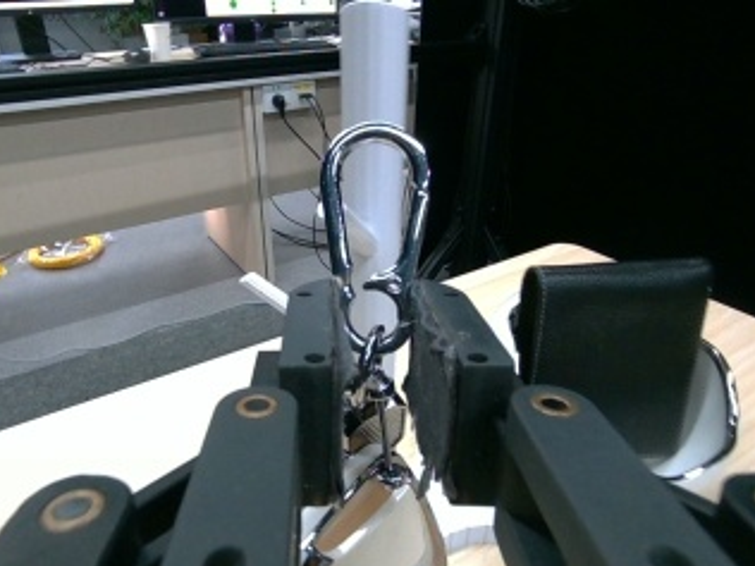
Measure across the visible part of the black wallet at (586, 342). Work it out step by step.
True span ~ 9.5 cm
Endpoints: (515, 330), (694, 362)
Apparent span = sqrt((694 - 515)**2 + (362 - 330)**2) = 182 px
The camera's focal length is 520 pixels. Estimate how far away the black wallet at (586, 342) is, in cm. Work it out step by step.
Depth = focal length * true span / apparent span = 520 * 9.5 / 182 = 27.1 cm
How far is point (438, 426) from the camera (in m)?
0.08
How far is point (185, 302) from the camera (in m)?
1.66
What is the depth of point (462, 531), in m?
0.27
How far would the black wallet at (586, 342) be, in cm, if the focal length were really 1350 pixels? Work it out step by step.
Depth = focal length * true span / apparent span = 1350 * 9.5 / 182 = 70.5 cm
